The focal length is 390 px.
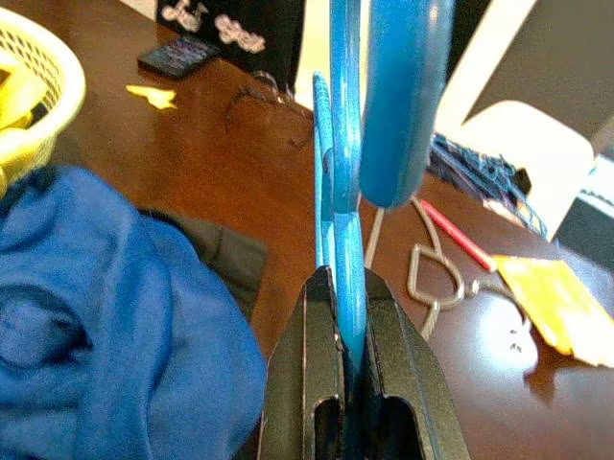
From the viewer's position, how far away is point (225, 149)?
20.83 inches

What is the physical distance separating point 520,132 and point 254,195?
725 millimetres

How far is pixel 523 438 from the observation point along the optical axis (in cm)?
33.8

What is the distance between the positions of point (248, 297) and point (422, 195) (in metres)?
0.333

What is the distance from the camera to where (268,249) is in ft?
1.360

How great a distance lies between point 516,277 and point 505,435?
216mm

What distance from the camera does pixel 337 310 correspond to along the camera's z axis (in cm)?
8.0

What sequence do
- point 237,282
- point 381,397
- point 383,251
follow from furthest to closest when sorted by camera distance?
point 383,251 > point 237,282 > point 381,397

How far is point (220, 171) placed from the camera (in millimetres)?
494

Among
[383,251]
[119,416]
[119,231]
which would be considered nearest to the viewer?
[119,416]

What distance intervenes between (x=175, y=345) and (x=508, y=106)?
0.966 meters

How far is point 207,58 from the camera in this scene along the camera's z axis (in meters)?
0.694

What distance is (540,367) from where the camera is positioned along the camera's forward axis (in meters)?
0.401

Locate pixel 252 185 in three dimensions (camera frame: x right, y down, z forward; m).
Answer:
(-0.066, -0.051, 0.489)

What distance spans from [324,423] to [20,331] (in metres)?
0.189

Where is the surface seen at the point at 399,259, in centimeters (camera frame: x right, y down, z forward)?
(11.1, 3.9, 46.3)

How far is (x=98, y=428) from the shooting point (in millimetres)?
162

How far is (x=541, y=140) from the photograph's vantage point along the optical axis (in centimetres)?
88.1

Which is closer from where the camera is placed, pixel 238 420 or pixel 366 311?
pixel 366 311

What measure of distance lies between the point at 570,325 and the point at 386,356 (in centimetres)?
48.0

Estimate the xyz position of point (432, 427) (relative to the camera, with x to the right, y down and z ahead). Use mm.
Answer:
(20, 32, 61)

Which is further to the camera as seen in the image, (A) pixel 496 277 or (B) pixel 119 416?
(A) pixel 496 277

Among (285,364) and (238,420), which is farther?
(238,420)
